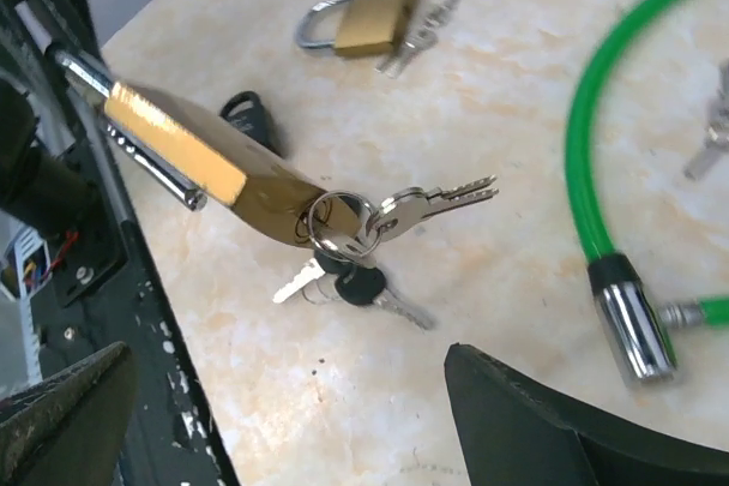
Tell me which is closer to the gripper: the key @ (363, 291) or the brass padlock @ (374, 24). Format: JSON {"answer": "key"}
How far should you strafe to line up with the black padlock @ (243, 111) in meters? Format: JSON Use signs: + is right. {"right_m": -0.045}
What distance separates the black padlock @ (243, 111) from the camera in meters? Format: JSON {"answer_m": 0.393}
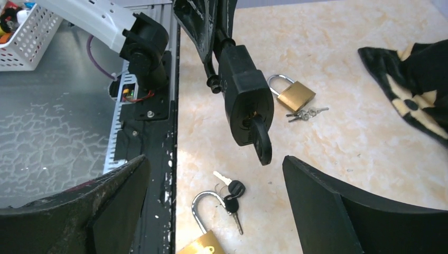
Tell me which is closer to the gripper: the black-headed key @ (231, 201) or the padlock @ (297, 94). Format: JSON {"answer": "black-headed key"}
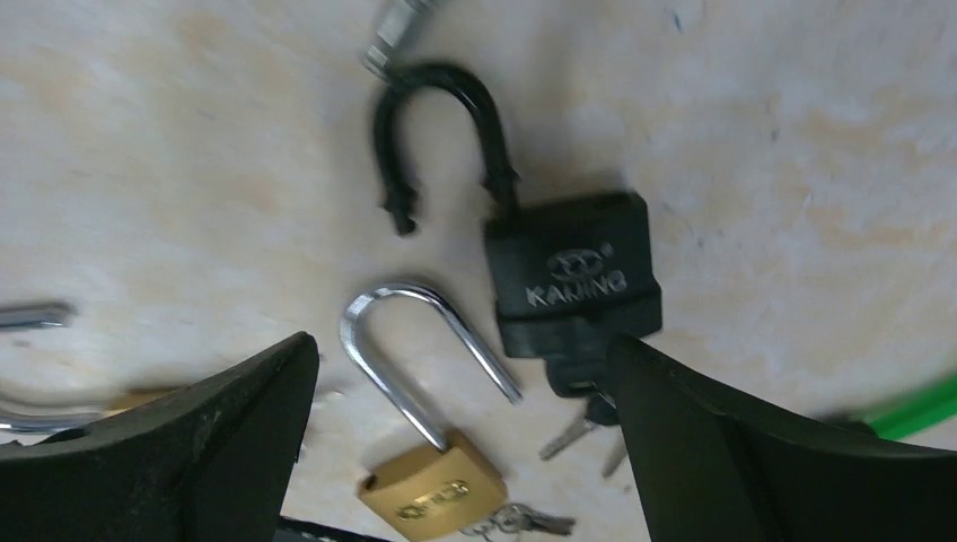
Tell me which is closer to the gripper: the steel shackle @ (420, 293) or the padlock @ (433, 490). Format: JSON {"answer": "steel shackle"}
